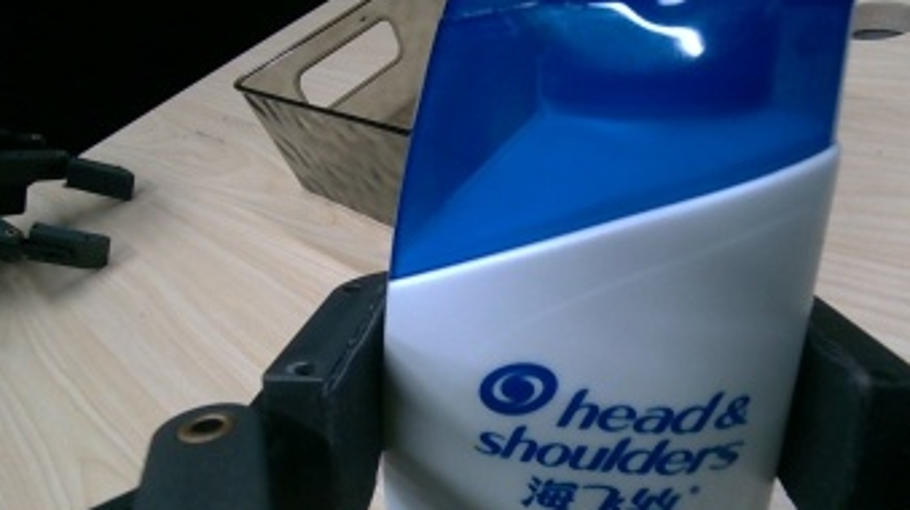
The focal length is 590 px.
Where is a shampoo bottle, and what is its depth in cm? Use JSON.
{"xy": [613, 280], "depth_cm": 6.5}
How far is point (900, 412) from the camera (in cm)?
6.6
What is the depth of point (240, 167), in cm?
42.9
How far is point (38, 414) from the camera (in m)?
0.296
